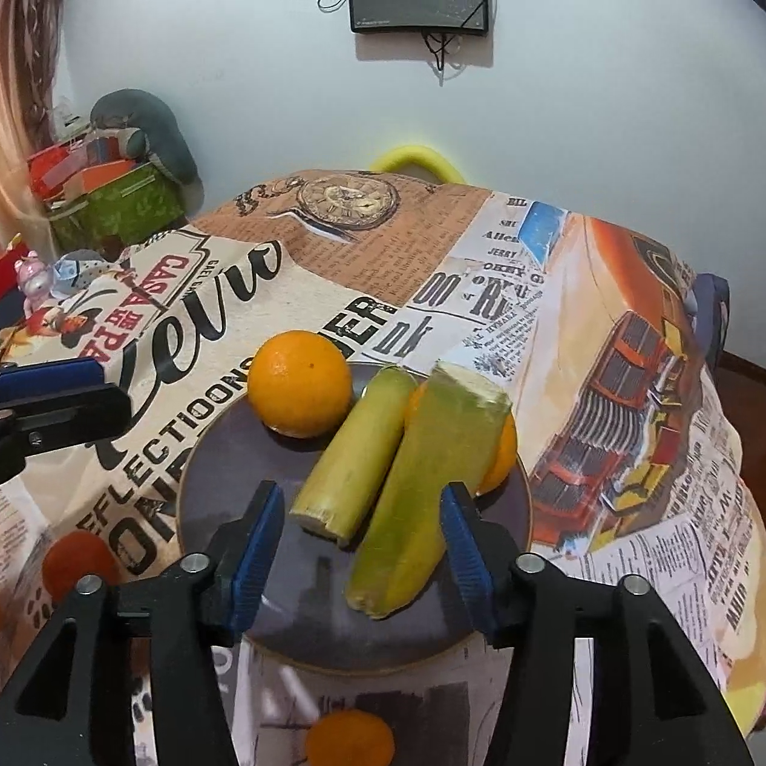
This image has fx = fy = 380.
Is the width of the small orange at x=297, y=386 small enough for fingers that open to 3 cm? Reply YES or NO. NO.
Quick one: in the image, is the dark round plate at x=304, y=621 right of the printed newspaper-style cloth at x=563, y=307 or left of it? Left.
If the printed newspaper-style cloth at x=563, y=307 is your reference, is the dark round plate at x=304, y=621 up or down in this image? Down.
Which way must the printed newspaper-style cloth at x=563, y=307 move to reach the small orange at x=297, y=386, left or right? Left.
To land on the small orange at x=297, y=386, should the dark round plate at x=304, y=621 move up or down on screen? Up.
To be at the small orange at x=297, y=386, must the printed newspaper-style cloth at x=563, y=307 go farther from the camera or closer to it? Closer.
